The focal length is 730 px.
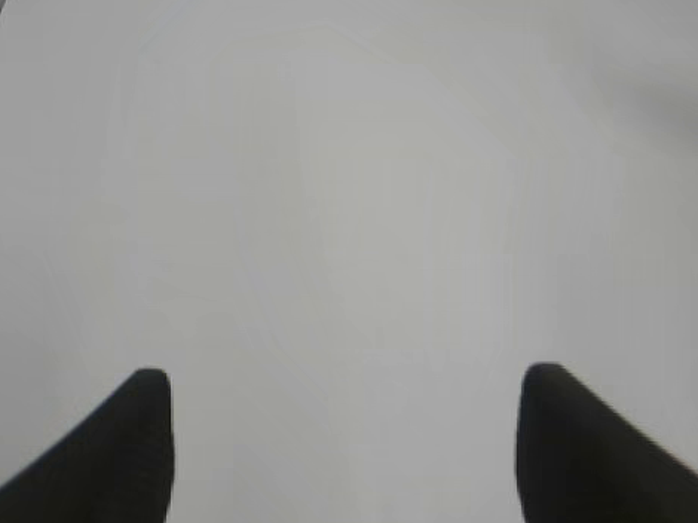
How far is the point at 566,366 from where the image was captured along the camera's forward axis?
1.320ft

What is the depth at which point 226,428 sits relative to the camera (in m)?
0.395

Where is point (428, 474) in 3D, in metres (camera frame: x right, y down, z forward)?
(0.039, 0.105, 0.373)

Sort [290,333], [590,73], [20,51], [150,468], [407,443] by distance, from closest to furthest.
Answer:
[150,468] → [407,443] → [290,333] → [590,73] → [20,51]

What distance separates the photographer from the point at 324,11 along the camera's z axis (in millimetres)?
621

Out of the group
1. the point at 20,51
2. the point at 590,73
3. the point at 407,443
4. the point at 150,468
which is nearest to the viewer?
the point at 150,468

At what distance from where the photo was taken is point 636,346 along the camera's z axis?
407 mm

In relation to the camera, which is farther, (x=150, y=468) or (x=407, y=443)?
(x=407, y=443)

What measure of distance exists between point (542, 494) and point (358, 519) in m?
0.268

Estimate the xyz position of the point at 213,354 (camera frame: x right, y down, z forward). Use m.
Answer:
(-0.078, 0.053, 0.423)

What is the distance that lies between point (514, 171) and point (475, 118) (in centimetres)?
5.9

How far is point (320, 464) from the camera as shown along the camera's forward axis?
0.380 m

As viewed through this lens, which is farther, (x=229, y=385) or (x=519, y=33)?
(x=519, y=33)

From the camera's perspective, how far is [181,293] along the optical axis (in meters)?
0.451

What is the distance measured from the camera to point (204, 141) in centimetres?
53.2

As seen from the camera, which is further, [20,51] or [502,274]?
[20,51]

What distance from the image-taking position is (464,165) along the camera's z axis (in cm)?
49.8

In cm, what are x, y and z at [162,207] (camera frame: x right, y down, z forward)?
(-12.8, -3.7, 49.5)

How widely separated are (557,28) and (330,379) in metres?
0.353

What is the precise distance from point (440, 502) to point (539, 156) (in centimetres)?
24.5

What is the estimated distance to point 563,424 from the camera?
0.101 metres

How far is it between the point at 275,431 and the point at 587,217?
23.2 cm

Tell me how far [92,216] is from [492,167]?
0.900 ft
